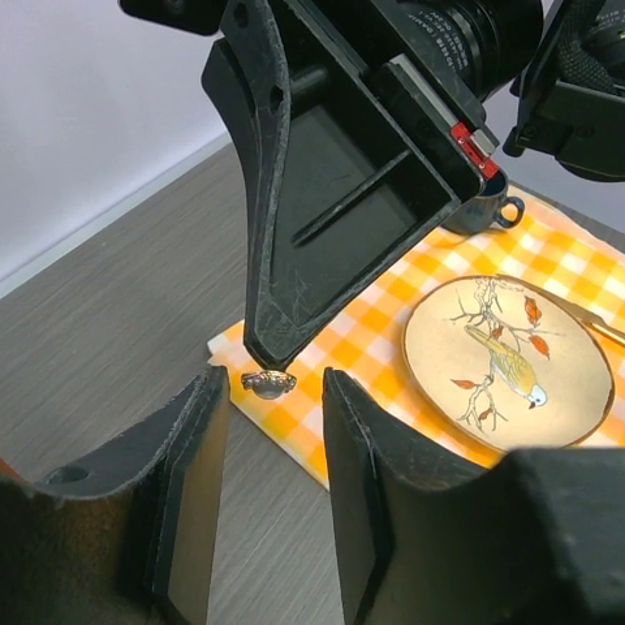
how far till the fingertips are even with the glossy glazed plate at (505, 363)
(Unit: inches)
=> Approx. 7.9 in
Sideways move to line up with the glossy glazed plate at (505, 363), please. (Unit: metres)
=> 0.223 m right
